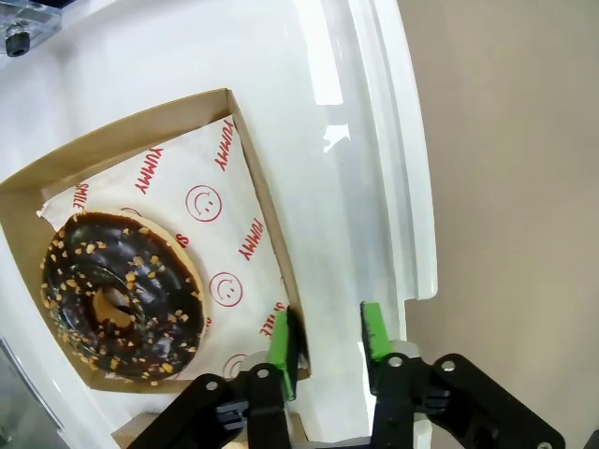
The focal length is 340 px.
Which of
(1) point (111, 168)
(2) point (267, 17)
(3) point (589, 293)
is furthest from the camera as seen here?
(3) point (589, 293)

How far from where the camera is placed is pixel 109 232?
132 millimetres

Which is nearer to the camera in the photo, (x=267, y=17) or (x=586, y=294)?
(x=267, y=17)

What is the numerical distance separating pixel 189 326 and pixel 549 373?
0.851 feet

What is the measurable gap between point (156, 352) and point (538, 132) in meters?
0.22

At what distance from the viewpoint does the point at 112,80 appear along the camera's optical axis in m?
0.13

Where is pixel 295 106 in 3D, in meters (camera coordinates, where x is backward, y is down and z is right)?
(-0.137, -0.052, -0.002)

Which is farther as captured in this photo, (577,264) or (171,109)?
(577,264)

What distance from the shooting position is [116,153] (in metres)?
0.14

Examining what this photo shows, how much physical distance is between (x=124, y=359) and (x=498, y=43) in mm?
242

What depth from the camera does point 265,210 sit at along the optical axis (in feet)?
0.49

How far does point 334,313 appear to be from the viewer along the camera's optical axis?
16.9 centimetres

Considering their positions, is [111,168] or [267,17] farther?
[111,168]

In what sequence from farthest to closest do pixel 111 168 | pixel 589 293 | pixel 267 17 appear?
pixel 589 293, pixel 111 168, pixel 267 17

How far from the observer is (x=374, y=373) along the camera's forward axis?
108 millimetres

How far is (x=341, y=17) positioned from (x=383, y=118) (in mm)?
47

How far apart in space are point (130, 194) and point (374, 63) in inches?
4.87

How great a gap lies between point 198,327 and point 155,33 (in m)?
0.14

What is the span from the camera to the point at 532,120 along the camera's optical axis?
0.14 metres

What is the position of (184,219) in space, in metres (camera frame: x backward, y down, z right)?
(-0.154, -0.005, -0.054)

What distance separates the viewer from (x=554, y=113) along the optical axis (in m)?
0.14

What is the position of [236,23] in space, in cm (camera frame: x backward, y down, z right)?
(-12.4, -8.7, -2.7)

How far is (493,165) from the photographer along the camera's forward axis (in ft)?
0.49
